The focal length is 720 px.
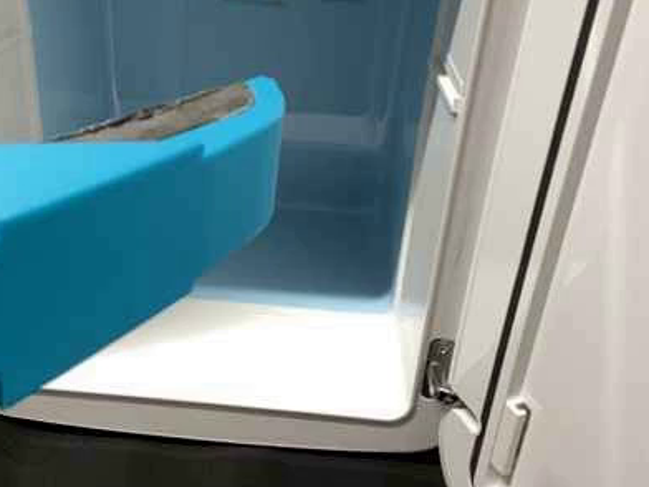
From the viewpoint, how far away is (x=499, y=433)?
0.304m

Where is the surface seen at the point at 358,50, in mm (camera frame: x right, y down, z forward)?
(23, -129, 476)

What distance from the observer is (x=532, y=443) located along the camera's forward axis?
0.968 feet

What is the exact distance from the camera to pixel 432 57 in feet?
1.107

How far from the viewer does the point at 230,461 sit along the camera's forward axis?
36.7cm

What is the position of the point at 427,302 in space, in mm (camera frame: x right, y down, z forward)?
(47, 26, 333)

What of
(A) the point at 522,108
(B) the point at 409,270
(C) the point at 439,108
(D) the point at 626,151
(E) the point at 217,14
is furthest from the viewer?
(E) the point at 217,14

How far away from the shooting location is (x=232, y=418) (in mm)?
364

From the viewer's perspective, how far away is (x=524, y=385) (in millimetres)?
294

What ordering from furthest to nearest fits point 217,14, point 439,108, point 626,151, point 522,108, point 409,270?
point 217,14, point 409,270, point 439,108, point 522,108, point 626,151

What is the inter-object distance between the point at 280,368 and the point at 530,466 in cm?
13.8

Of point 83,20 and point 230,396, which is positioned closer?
point 230,396

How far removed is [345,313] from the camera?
0.428m

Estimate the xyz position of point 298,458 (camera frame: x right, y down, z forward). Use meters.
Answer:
(-0.013, 0.108, 0.373)

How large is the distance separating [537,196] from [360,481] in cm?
17.7

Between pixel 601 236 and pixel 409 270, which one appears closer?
pixel 601 236

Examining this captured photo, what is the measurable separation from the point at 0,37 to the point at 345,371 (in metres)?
0.239

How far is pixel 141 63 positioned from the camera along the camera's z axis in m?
0.478

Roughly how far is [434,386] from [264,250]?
0.179 m

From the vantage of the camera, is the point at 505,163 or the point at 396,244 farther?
the point at 396,244

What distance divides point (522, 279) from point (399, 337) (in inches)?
5.10

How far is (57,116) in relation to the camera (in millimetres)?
400

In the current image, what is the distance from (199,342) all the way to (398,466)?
123mm
